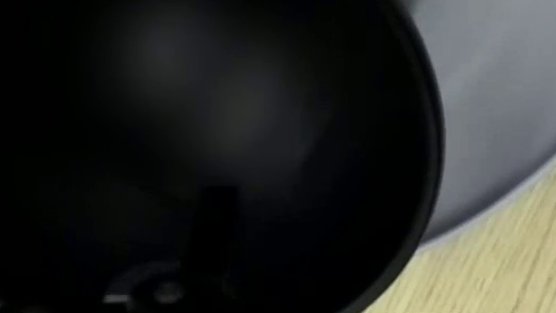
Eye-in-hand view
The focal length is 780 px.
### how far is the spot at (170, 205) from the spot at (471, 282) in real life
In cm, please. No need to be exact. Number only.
11

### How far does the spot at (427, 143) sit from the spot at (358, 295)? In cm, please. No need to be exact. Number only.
4

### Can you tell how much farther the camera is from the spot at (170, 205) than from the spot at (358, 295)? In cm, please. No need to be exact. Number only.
3

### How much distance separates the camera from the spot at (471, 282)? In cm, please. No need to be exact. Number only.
26

